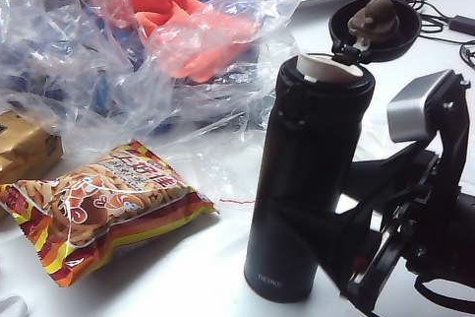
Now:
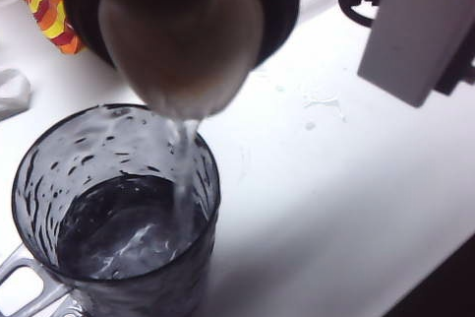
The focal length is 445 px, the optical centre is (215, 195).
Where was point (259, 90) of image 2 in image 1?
[217, 302]
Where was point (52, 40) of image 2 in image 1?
[51, 275]
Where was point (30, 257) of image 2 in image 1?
out of view
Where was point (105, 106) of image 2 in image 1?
out of view
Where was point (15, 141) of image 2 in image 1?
out of view
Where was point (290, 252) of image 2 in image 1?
out of view
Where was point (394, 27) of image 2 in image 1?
moved
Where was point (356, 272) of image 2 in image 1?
out of view
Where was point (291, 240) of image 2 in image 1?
out of view
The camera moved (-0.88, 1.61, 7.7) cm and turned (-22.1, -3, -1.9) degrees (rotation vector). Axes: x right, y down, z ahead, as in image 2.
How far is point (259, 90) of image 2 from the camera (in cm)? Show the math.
Match in image 1: (217, 302)
Lens distortion: small
Without the rotation = (217, 302) rotated by (22.1, 3, 1.9) degrees = (240, 128)
Shift in y = 128 - 90 = 38 px
Pixels from centre = 128 - 195 = -67 px
Depth = (focal length * move down - pixels from centre * move ahead) / shift = (445 * 1.61 - (-67) * 7.7) / 38 = (716.45 - (-515.9)) / 38 = 1232.35 / 38 = 32.4 cm
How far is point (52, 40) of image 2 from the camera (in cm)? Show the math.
Match in image 1: (51, 275)
Lens distortion: small
Without the rotation = (51, 275) rotated by (22.1, 3, 1.9) degrees = (76, 96)
Shift in y = 96 - 40 = 56 px
Pixels from centre = 96 - 195 = -99 px
Depth = (focal length * move down - pixels from centre * move ahead) / shift = (445 * 1.61 - (-99) * 7.7) / 56 = (716.45 - (-762.3)) / 56 = 1478.75 / 56 = 26.4 cm
